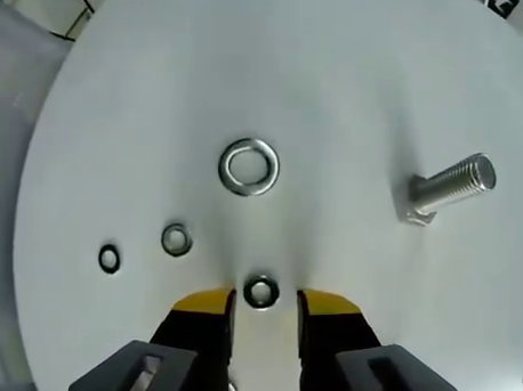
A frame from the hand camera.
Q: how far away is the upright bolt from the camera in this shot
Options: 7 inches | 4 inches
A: 4 inches
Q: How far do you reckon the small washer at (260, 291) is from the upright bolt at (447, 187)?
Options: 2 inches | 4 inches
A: 4 inches
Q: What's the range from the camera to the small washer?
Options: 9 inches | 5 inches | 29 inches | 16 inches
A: 5 inches
